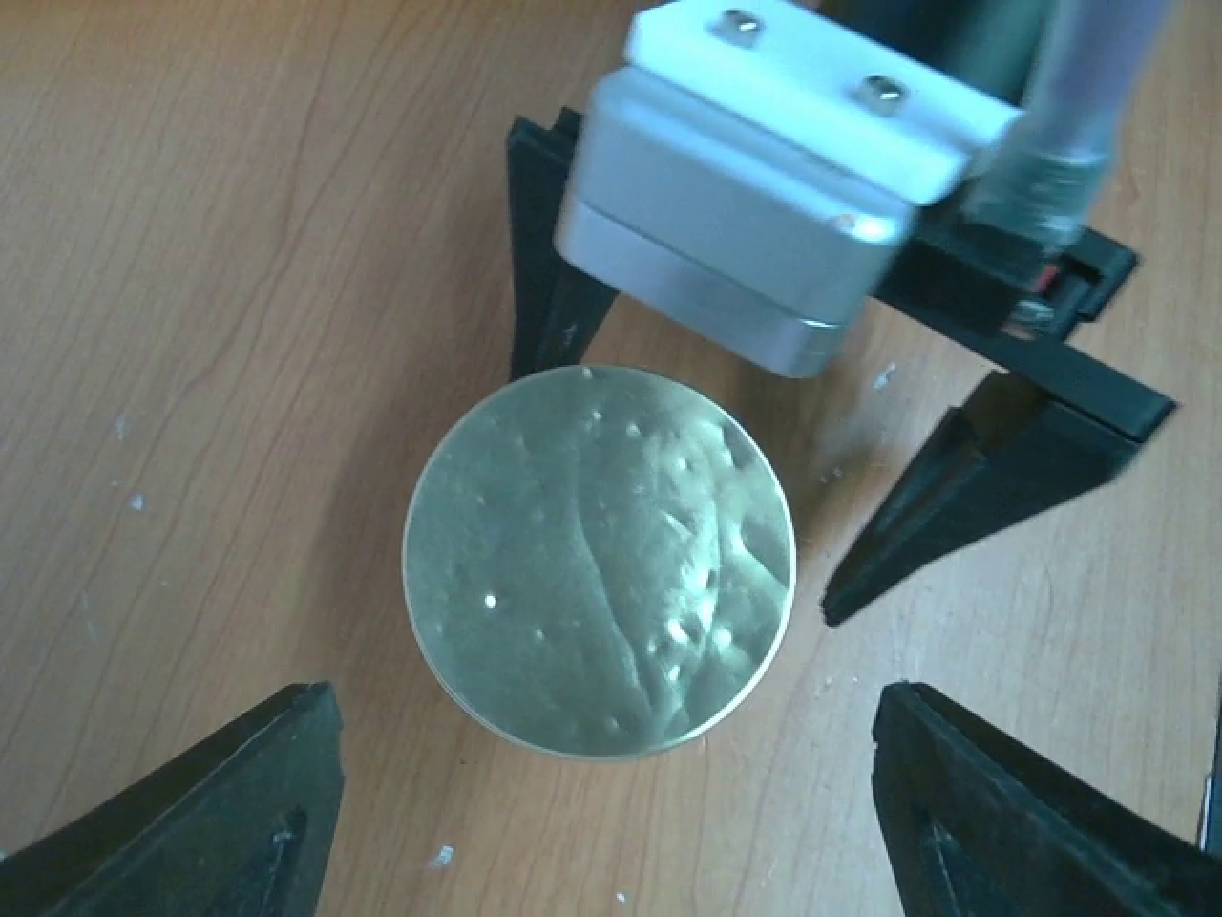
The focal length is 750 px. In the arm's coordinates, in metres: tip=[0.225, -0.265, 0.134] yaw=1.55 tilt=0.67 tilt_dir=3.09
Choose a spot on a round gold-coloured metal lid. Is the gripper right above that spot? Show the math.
Round gold-coloured metal lid: at (600, 558)
Going straight down, the gripper lands at: (602, 701)
Error right in the picture ~ -0.001 m
Error up in the picture ~ 0.029 m
Picture right, in the arm's axes = (cos(yaw), sin(yaw)) = (cos(1.55), sin(1.55)) = (0.021, 1.000)
Picture up, in the arm's axes = (-sin(yaw), cos(yaw)) = (-1.000, 0.021)
Move = error right * picture right + error up * picture up = -0.001 * (0.021, 1.000) + 0.029 * (-1.000, 0.021) = (-0.029, 0.000) m
New position = tip + move = (0.225, -0.265) + (-0.029, 0.000) = (0.196, -0.265) m
Distance to move = sqrt((-0.029)**2 + 0.000**2) = 0.029 m
Lined up (within 0.02 m)? 0.029 >= 0.02, so no
